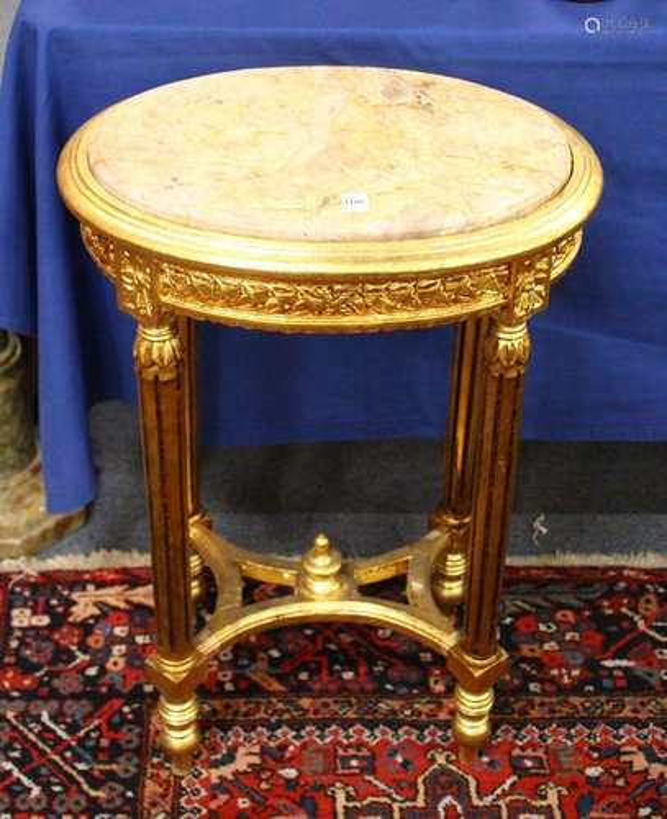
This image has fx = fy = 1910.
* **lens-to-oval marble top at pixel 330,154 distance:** 2.21 m
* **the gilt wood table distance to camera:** 2.05 m
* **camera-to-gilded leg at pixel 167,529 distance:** 2.37 m
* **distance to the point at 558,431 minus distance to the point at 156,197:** 0.78 m
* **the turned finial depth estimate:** 2.64 m
